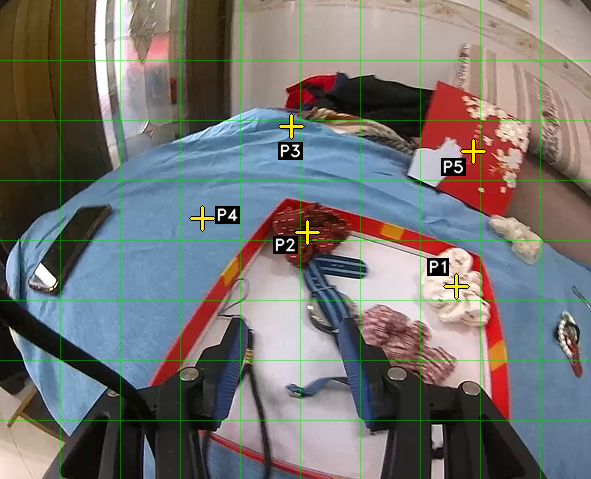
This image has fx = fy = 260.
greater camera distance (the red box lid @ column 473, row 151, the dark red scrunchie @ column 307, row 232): The red box lid
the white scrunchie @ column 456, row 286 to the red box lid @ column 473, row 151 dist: 36.5 cm
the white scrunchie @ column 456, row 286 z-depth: 21.4 cm
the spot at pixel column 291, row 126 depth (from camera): 58.4 cm
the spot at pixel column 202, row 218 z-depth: 31.1 cm
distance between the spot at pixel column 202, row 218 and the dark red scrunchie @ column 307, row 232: 14.2 cm
